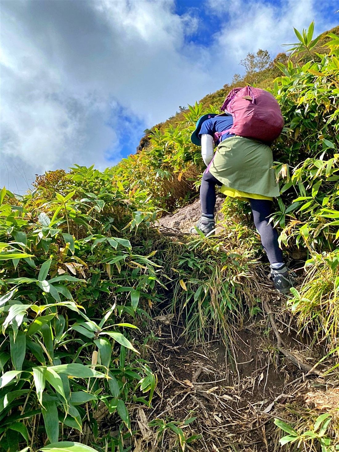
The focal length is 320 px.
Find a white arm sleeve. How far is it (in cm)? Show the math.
Location: (207, 148)
Opposite edges: (206, 133), (207, 166)
Apparent span = √((207 − 206)² + (166 − 133)²) = 33 px
Physical span ≈ 24.5 cm
Depth = focal length × physical span / apparent span = 320 × 24.5 / 33 = 237.6 cm
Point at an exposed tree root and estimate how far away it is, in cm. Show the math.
Location: (284, 350)
Opposite edges: (262, 301), (318, 376)
Apparent span = √((318 − 262)² + (376 − 301)²) = 94 px
Physical span ≈ 53.2 cm
Depth = focal length × physical span / apparent span = 320 × 53.2 / 94 = 181.1 cm
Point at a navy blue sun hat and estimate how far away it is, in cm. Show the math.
Location: (198, 127)
Opposite edges: (192, 142), (209, 113)
Apparent span = √((209 − 192)² + (142 − 113)²) = 34 px
Physical span ≈ 27.6 cm
Depth = focal length × physical span / apparent span = 320 × 27.6 / 34 = 259.8 cm
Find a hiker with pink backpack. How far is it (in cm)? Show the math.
Location: (243, 166)
Opposite edges: (232, 90), (279, 290)
Apparent span = √((279 − 232)² + (290 − 90)²) = 205 px
Physical span ≈ 141.2 cm
Depth = focal length × physical span / apparent span = 320 × 141.2 / 205 = 220.4 cm
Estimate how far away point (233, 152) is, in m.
2.24
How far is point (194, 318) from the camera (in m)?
1.93
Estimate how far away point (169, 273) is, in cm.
210.1
